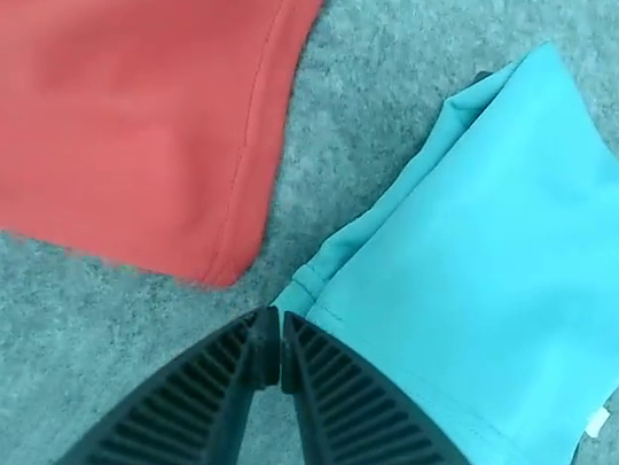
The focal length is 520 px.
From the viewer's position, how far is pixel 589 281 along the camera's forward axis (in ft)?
0.757

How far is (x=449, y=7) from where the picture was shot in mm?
260

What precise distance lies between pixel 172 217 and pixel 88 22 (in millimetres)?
75

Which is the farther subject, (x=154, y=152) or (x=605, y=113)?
(x=605, y=113)

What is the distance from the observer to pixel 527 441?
20.9 cm

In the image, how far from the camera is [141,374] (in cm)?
19.4

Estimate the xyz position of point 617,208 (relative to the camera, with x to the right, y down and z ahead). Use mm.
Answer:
(137, -11, 231)

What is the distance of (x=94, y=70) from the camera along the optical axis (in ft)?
0.611

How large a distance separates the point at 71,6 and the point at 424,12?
15.8 cm

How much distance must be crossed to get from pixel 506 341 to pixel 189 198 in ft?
0.456

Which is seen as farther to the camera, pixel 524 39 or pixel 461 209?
pixel 524 39

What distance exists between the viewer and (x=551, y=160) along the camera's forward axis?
8.52 inches

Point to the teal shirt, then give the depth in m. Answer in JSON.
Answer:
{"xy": [485, 261], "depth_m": 0.210}

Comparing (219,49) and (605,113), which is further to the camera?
(605,113)

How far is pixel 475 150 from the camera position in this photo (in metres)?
0.206

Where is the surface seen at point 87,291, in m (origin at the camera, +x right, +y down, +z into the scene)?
(-0.081, 0.021, 0.189)

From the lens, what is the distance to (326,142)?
0.228 meters

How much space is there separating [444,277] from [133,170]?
0.407 ft
